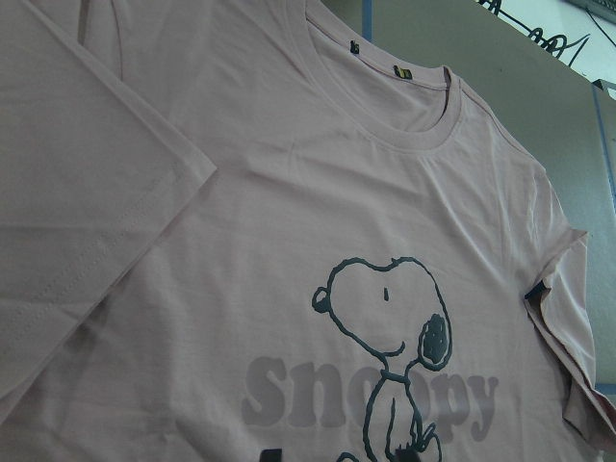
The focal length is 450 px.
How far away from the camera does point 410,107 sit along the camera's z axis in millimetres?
376

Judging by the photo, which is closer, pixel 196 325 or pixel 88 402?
pixel 88 402

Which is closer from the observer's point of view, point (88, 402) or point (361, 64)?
point (88, 402)

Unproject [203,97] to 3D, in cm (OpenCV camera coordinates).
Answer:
(-6.3, -8.2, 26.9)

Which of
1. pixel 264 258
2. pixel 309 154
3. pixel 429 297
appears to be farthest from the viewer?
pixel 429 297

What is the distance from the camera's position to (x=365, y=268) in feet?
0.993

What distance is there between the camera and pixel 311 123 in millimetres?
310

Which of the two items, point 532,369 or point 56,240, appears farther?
point 532,369

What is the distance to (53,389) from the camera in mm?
190

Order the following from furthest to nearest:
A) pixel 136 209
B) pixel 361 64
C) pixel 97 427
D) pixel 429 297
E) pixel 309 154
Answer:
pixel 361 64 → pixel 429 297 → pixel 309 154 → pixel 136 209 → pixel 97 427

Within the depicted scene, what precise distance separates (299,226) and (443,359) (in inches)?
5.64

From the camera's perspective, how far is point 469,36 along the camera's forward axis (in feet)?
1.526

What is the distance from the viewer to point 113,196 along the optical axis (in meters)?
0.224

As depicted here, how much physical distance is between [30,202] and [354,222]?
190 mm

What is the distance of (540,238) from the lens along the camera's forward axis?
1.416 ft

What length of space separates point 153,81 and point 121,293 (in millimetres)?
121

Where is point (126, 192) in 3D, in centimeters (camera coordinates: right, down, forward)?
(-9.3, -2.1, 22.8)

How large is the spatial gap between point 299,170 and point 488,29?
0.340 metres

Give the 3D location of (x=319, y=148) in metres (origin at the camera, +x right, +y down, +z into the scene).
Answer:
(0.007, -0.058, 0.308)

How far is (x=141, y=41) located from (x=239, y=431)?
22.1 centimetres

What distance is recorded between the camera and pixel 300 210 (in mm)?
286

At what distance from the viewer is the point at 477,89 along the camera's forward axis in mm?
448

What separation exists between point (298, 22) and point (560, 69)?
414 millimetres
